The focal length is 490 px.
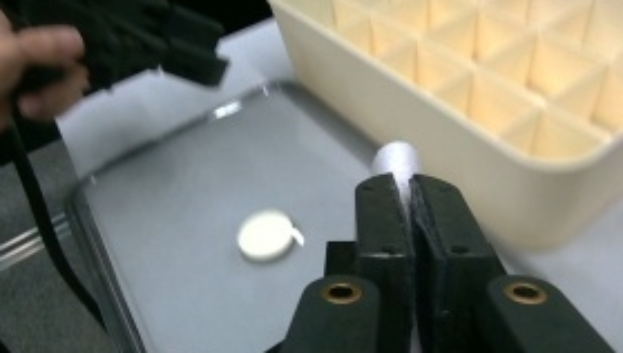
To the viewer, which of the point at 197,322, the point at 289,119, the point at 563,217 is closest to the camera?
the point at 563,217

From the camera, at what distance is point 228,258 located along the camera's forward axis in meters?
0.31

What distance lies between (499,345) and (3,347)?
20.41 inches

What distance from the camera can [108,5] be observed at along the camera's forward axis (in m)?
0.34

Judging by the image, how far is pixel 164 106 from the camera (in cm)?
44.2

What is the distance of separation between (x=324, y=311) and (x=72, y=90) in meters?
0.31

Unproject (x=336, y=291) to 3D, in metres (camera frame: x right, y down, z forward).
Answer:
(0.004, 0.017, 0.073)

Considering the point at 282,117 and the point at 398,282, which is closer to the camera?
the point at 398,282

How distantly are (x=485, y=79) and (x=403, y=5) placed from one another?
0.428 feet

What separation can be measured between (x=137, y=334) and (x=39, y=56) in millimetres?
168

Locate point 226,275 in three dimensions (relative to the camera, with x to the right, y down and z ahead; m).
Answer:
(-0.050, 0.060, 0.298)

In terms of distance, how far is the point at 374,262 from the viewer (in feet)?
0.26

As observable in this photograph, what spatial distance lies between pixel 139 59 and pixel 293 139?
0.12 metres

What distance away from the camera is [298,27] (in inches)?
14.10

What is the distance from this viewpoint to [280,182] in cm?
34.5

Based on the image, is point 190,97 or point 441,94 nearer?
point 441,94

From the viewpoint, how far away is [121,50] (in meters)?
0.30

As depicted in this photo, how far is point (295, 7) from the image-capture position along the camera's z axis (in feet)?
1.36

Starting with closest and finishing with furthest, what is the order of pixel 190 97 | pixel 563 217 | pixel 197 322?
pixel 563 217, pixel 197 322, pixel 190 97

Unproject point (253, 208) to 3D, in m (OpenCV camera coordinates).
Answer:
(-0.038, 0.022, 0.332)

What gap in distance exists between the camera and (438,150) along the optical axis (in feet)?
0.90

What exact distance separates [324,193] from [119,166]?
172mm

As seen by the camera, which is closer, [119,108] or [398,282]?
[398,282]
